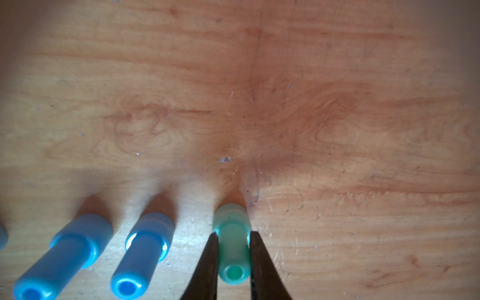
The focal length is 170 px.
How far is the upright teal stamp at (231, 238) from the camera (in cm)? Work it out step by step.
Real span ≈ 4.3 cm
Endpoints: (231, 203), (231, 284)
Span in the image = 284 - 203 = 81 px
Distance from the camera = focal length * real span / span in the image = 170 * 4.3 / 81 = 9.0 cm
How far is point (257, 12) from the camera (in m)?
0.095
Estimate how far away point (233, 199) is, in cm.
11.8
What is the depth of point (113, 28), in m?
0.090
